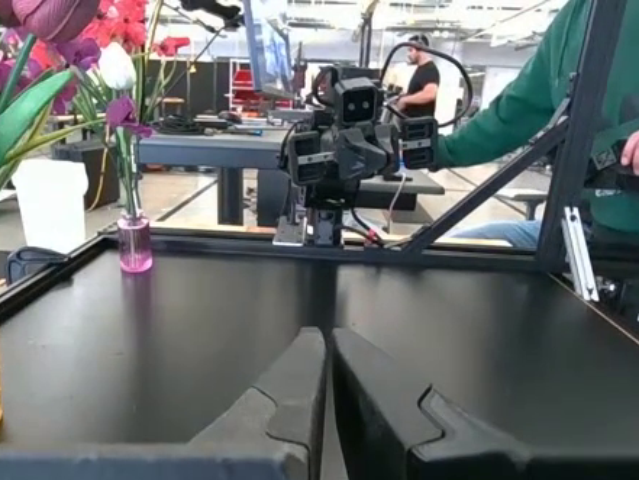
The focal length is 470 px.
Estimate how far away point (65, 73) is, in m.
0.26
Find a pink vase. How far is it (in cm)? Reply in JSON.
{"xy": [135, 254], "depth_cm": 67.2}
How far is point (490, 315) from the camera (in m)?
0.58
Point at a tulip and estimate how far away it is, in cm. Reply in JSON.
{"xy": [116, 65], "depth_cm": 49.8}
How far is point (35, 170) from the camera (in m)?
3.16
